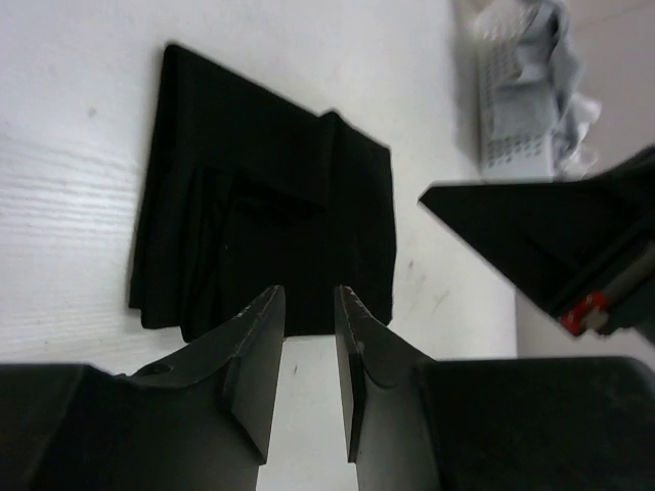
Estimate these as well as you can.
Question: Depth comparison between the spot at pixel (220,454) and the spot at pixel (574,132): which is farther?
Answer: spot at pixel (574,132)

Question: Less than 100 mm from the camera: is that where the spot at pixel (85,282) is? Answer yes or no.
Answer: No.

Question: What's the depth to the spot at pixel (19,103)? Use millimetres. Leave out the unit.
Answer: 182

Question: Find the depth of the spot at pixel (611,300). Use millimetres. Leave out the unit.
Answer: 169

